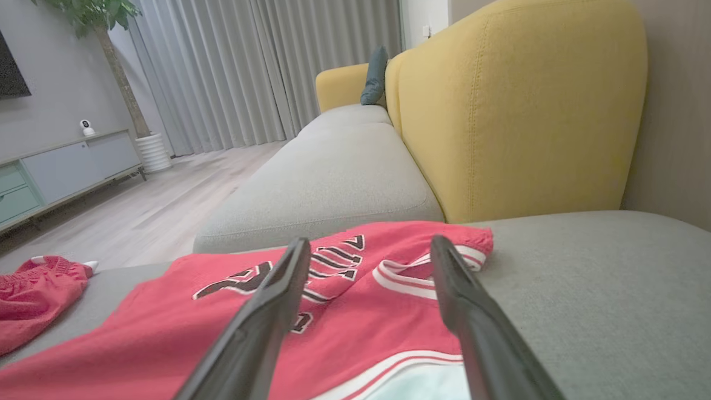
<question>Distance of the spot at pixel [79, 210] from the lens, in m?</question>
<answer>2.34</answer>
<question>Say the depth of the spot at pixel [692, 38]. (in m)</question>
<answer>0.39</answer>
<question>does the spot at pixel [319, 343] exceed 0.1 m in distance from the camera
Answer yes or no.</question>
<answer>yes</answer>
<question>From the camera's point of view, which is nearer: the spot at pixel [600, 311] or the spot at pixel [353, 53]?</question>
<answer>spot at pixel [600, 311]</answer>
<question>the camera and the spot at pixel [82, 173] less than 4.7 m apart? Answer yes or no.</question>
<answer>yes</answer>
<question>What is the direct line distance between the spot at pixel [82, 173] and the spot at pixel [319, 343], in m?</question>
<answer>2.92</answer>
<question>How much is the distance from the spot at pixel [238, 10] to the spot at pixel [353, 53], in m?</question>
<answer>1.32</answer>
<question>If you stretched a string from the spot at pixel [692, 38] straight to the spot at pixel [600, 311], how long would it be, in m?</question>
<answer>0.45</answer>
